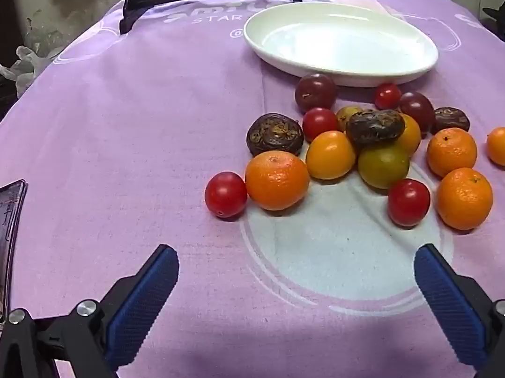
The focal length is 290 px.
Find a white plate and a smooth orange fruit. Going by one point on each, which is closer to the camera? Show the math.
White plate: at (363, 48), depth ≈ 36.8 cm
Smooth orange fruit: at (277, 179), depth ≈ 18.3 cm
Comparison: 18.3 < 36.8
Answer: smooth orange fruit
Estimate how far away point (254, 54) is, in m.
0.352
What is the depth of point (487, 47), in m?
0.416
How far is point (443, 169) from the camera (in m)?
0.210
